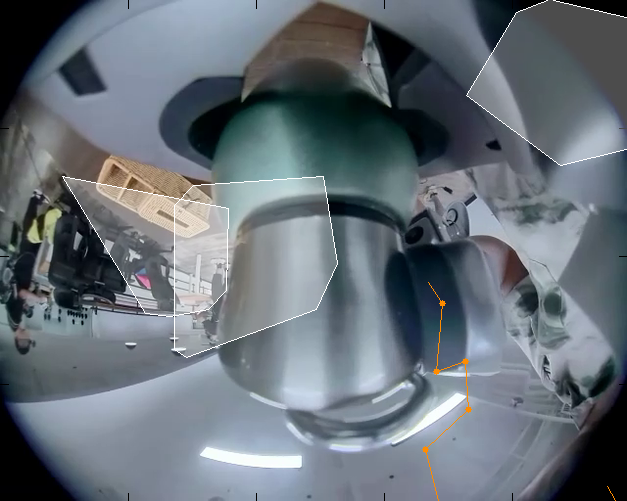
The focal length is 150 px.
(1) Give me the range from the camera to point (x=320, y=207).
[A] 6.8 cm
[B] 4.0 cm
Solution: A
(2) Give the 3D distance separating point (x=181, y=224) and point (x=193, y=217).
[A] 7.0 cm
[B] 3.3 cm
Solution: A
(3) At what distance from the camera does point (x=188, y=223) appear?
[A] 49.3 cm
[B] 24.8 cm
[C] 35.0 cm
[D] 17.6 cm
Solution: C
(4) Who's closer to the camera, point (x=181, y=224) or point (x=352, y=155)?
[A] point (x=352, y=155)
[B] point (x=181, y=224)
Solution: A
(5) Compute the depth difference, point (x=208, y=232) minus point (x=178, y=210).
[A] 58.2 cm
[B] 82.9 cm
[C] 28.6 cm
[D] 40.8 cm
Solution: C
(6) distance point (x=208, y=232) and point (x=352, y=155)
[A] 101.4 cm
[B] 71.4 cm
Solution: B
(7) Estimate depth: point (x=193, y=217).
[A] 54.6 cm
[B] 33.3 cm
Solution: B
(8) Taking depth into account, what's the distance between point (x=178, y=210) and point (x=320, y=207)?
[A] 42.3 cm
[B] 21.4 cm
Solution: A
